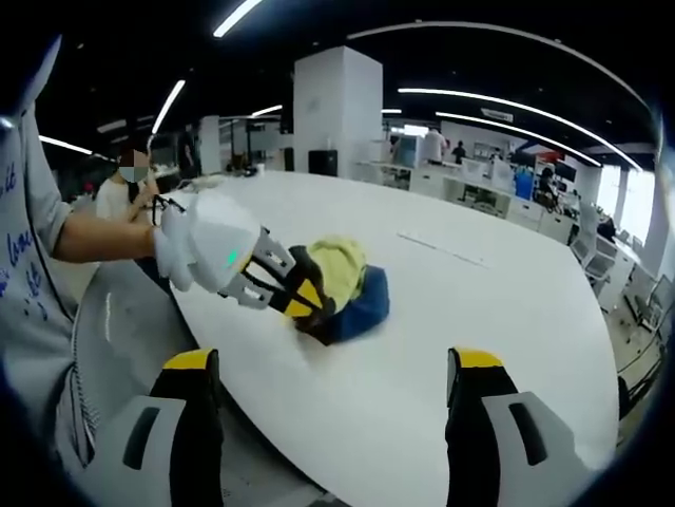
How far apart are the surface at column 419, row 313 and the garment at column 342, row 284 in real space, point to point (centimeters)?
14.4
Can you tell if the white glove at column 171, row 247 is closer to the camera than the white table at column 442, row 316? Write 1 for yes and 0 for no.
1
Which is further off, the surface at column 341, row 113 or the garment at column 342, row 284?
surface at column 341, row 113
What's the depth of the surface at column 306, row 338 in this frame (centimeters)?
31.1
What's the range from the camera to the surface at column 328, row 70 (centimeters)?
238.8
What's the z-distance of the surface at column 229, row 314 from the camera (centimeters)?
34.6
